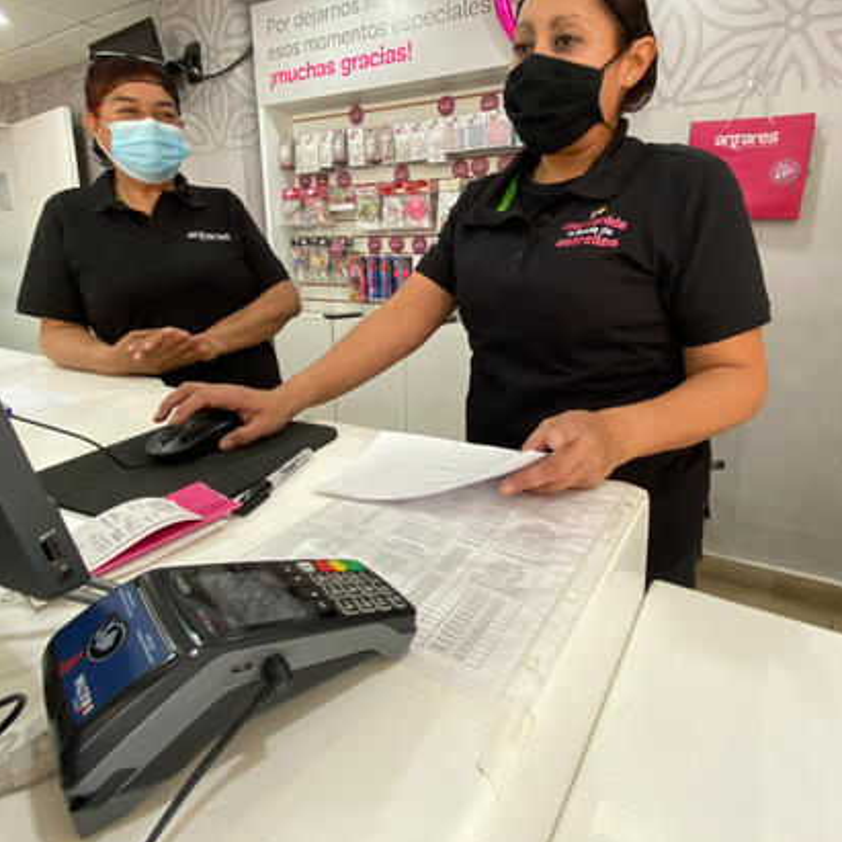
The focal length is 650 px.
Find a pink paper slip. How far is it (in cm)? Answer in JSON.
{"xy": [179, 529], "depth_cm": 49.1}
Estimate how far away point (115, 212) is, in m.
1.10
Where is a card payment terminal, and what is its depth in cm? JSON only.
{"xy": [199, 666], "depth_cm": 29.9}
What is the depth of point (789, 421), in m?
1.45
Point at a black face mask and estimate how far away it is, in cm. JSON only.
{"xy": [554, 101], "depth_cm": 75.2}
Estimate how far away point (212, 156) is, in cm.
213.6
